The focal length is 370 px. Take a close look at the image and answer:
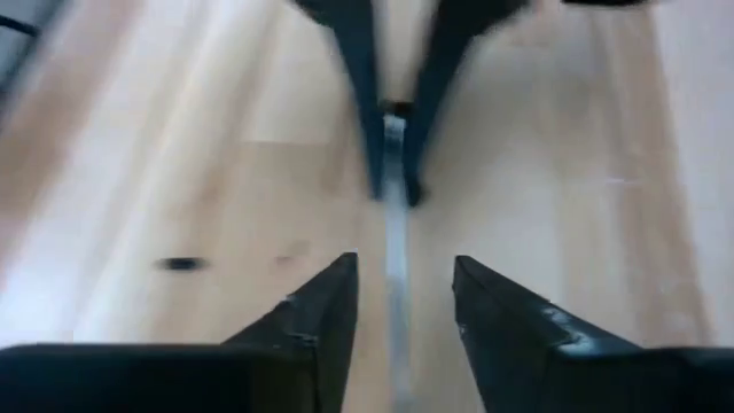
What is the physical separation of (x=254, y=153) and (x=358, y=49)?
0.067 m

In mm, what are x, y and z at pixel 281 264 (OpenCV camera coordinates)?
(-34, 21, 141)

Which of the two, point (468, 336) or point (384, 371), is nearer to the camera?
point (468, 336)

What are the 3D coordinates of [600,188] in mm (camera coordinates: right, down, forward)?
(86, -7, 137)

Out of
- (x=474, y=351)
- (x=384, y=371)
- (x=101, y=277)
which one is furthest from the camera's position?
(x=101, y=277)

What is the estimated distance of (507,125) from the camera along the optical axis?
0.497 ft

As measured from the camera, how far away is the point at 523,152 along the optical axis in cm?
14.6

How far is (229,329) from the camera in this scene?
134 mm

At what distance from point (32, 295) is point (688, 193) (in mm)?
255

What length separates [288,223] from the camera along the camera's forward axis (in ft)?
0.483

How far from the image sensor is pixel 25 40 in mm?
212

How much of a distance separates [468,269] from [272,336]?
0.167ft

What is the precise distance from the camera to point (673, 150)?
0.139 m

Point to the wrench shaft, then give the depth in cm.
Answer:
[395, 248], 13.8 cm

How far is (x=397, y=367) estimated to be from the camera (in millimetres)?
122

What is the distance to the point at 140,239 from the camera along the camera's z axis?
153 mm

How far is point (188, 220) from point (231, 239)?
2.2 centimetres

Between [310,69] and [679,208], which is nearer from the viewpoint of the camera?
[679,208]
